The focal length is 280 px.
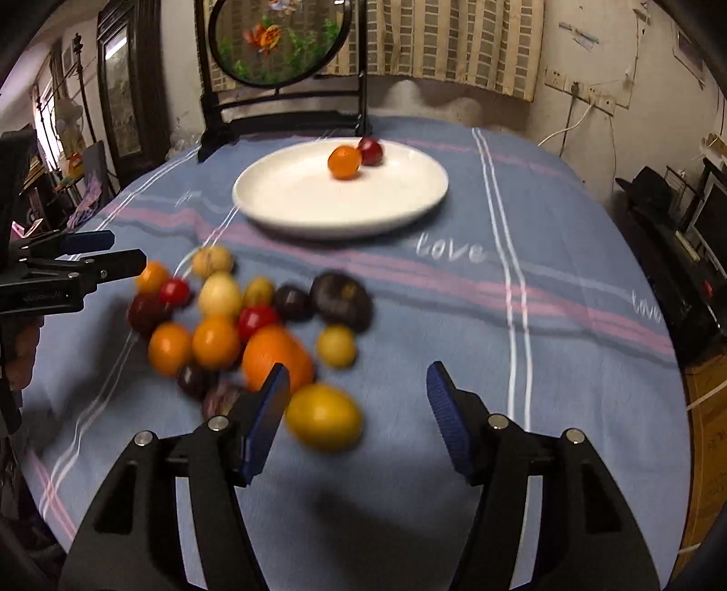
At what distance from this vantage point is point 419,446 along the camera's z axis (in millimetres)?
141

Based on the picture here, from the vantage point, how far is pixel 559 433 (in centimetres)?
13.2

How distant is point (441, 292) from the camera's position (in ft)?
0.702

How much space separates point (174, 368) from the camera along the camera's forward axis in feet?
0.506

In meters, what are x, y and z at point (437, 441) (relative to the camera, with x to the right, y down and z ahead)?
(0.045, 0.084, 0.142)

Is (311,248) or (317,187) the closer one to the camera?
(311,248)

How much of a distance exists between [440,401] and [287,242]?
0.213m

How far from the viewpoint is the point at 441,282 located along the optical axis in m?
0.221

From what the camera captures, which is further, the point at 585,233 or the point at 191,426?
the point at 585,233

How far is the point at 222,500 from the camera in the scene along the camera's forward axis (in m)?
0.044

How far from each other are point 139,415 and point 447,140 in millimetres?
577

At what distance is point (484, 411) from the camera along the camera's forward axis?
8.0 cm

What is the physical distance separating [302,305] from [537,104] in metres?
1.149

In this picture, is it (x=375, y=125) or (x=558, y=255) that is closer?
(x=558, y=255)

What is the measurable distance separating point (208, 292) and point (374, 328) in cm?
12.5

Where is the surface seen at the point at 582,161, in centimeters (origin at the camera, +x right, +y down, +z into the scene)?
(91.0, -55.4, 76.8)

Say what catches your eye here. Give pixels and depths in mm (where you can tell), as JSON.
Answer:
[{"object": "framed round screen", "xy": [282, 41]}, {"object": "yellow fruit", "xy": [324, 423], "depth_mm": 125}]

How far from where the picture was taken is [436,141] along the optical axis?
439 mm
